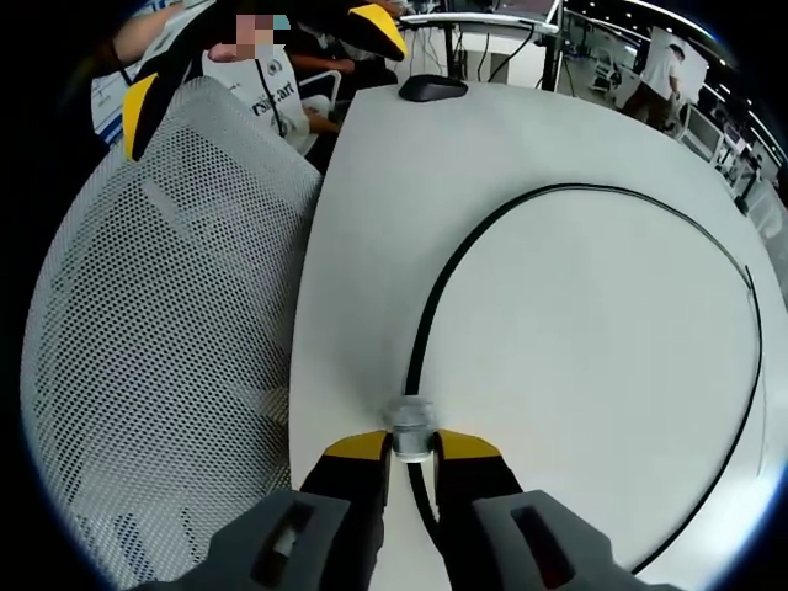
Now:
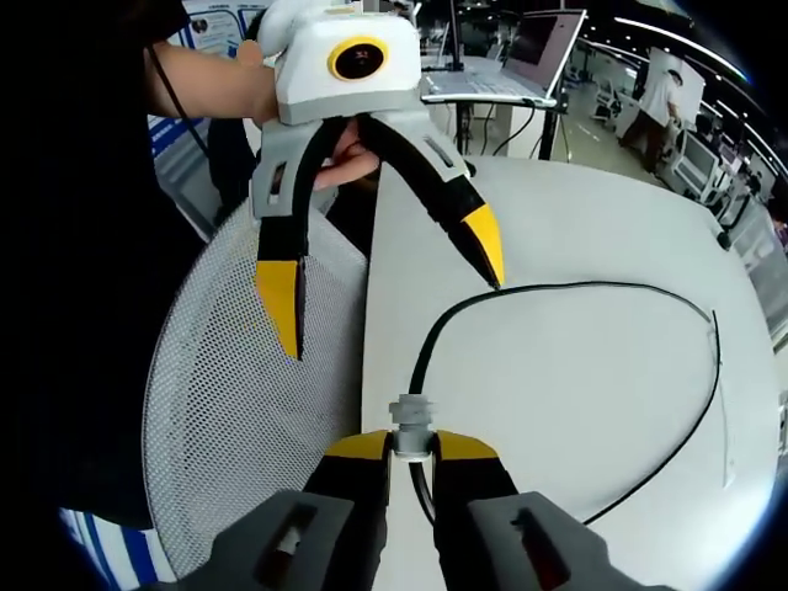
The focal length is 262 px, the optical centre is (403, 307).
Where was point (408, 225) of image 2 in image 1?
[379, 137]
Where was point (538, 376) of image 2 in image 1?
[582, 327]
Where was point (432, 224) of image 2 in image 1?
[411, 136]
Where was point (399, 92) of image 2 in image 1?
out of view
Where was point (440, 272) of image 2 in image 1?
[420, 181]
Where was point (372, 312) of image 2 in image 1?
[318, 235]
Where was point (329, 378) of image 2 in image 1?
[250, 335]
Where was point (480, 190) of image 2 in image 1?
[472, 109]
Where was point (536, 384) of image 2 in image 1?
[580, 341]
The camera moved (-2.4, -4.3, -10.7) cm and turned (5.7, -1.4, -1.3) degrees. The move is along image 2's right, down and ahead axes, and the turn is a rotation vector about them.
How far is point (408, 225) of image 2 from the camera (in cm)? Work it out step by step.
Same point in image 1: (379, 137)
Lens distortion: too large to triangulate
Depth: about 36.8 cm
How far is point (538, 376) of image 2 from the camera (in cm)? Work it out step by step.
Same point in image 1: (582, 327)
Lens distortion: too large to triangulate
Depth: about 24.2 cm
